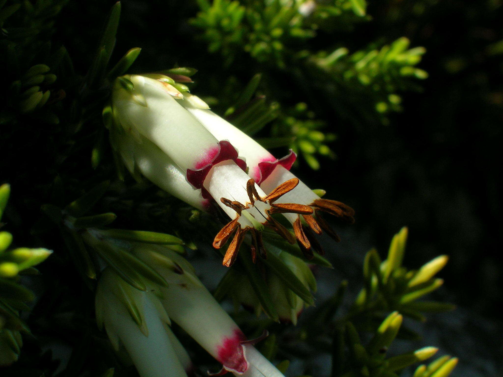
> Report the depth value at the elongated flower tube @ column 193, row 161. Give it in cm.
about 6.3 cm
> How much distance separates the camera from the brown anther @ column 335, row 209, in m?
about 0.065 m
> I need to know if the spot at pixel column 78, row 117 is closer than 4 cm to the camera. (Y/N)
N
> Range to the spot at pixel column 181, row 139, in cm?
about 6.4 cm
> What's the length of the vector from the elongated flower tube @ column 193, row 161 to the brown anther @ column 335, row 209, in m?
about 0.015 m
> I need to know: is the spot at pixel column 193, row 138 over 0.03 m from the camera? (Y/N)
Y
